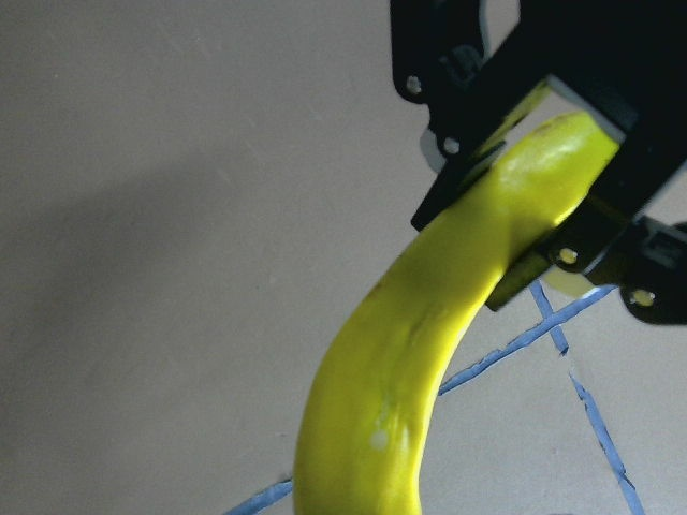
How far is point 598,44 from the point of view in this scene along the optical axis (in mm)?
101

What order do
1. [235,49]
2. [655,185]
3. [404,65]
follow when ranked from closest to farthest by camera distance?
[655,185]
[404,65]
[235,49]

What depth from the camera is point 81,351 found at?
0.268m

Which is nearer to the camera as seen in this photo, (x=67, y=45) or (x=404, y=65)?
(x=404, y=65)

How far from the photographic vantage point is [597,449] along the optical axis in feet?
1.175

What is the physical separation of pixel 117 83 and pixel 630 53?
0.901ft

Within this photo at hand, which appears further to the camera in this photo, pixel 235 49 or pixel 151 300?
pixel 235 49

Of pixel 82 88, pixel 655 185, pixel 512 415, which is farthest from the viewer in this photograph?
pixel 512 415

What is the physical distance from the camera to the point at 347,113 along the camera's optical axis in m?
0.328

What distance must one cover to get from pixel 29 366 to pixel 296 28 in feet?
0.837

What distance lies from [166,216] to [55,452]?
0.138m

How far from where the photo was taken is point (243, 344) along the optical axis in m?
0.293

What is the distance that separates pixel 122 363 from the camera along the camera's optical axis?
27.3cm

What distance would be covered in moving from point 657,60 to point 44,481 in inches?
12.25

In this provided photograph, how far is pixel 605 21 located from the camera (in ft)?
0.322

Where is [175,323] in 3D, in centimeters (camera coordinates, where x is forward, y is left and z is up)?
(28.4, 9.7, -3.9)

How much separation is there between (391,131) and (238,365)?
0.181 m

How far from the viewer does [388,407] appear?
122 millimetres

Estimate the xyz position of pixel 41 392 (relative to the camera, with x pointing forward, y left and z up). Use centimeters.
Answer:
(26.1, 16.0, -7.2)

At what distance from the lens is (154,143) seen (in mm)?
291

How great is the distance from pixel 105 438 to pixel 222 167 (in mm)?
165

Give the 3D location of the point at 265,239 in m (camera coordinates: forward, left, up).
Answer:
(0.304, 0.048, 0.010)
